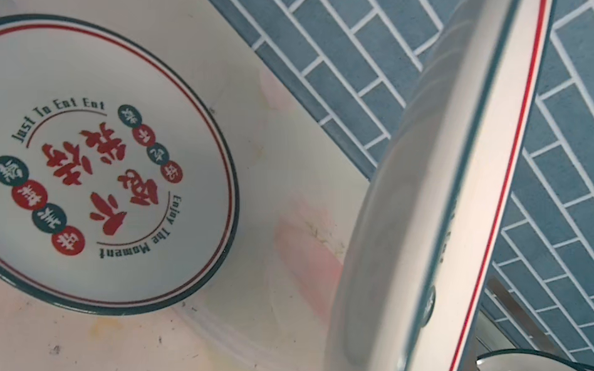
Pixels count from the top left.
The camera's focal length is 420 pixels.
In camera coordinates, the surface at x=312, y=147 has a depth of 49.7 centimeters.
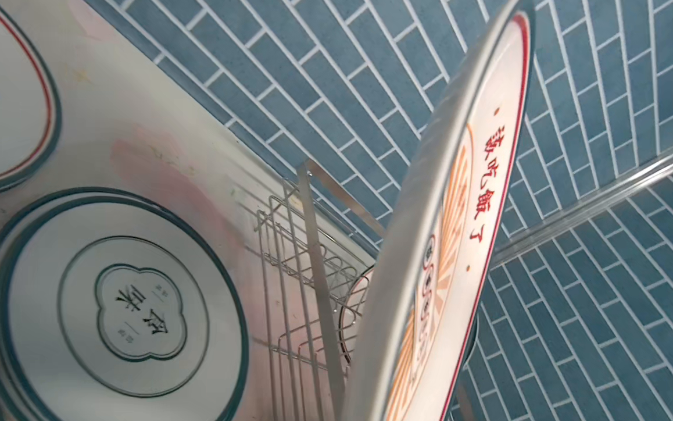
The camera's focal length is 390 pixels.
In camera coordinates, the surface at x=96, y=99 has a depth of 39.2 centimeters.
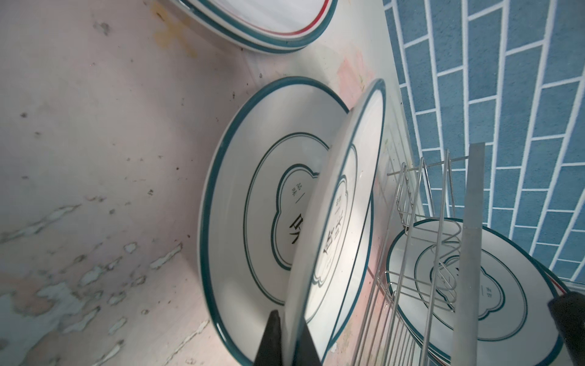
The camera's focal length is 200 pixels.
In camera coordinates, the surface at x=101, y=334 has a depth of 8.6 centimeters.
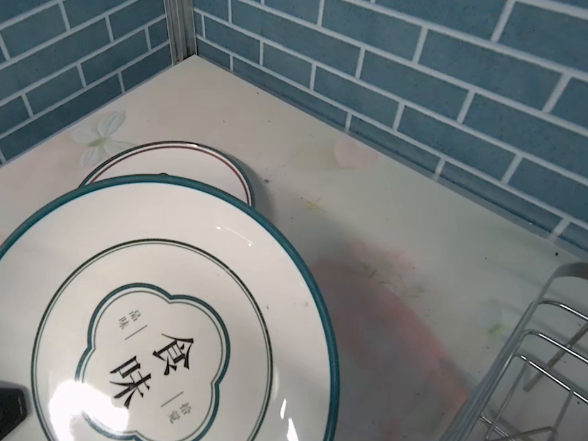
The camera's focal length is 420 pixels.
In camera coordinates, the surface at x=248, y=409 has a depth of 21.5 centimeters.
